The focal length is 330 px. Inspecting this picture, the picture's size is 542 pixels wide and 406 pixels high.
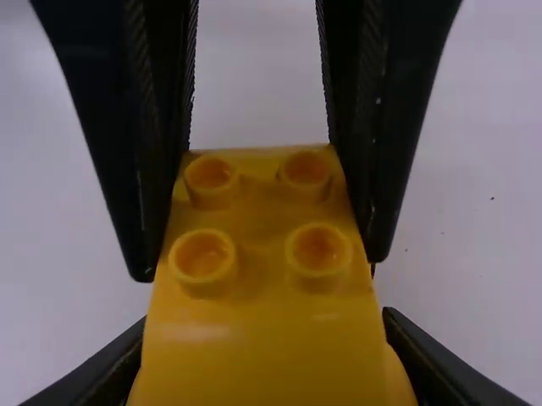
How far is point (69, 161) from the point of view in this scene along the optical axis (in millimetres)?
158

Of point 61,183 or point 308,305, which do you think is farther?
point 61,183

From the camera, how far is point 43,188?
0.147 meters

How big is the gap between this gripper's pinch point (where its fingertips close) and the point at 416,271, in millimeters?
56

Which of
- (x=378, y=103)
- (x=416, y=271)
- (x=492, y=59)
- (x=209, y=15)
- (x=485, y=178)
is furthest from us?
(x=209, y=15)

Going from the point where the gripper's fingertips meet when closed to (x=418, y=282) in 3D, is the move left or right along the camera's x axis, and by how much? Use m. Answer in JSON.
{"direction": "right", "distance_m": 0.050}

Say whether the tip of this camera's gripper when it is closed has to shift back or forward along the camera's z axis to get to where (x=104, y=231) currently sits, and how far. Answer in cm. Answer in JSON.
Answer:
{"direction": "forward", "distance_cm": 3.6}

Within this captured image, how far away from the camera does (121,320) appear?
10.8 centimetres

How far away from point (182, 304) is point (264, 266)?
1.8 centimetres

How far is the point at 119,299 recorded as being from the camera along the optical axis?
0.113 meters

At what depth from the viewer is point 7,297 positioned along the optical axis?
0.114m

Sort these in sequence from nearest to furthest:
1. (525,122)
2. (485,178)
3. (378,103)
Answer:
(378,103) → (485,178) → (525,122)

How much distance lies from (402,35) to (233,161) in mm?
50

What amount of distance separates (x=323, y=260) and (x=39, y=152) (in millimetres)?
161

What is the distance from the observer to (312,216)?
0.075m

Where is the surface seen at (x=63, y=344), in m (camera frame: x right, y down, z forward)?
(-0.066, 0.043, 0.104)

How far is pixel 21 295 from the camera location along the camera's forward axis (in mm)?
114

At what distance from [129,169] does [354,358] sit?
0.050m

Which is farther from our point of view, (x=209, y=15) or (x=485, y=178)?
(x=209, y=15)

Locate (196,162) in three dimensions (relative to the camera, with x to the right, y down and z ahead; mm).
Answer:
(-18, -10, 79)

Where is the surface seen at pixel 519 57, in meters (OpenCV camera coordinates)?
(0.157, -0.095, 0.208)

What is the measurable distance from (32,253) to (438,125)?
19.0 centimetres

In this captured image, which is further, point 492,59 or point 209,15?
point 209,15

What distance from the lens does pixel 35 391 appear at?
96 millimetres

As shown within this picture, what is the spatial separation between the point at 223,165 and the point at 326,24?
43 millimetres

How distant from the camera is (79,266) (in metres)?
0.121

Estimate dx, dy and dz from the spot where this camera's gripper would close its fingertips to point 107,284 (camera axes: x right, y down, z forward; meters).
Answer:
(-0.059, -0.007, 0.022)
